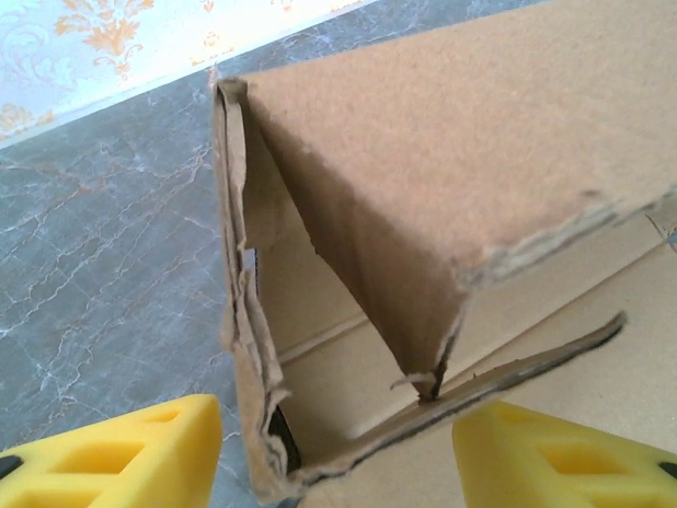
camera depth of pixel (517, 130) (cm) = 6.3
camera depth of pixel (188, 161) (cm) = 25.4
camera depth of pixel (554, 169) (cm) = 5.7
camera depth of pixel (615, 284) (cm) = 25.6
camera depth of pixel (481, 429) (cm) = 7.8
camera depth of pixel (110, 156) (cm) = 24.6
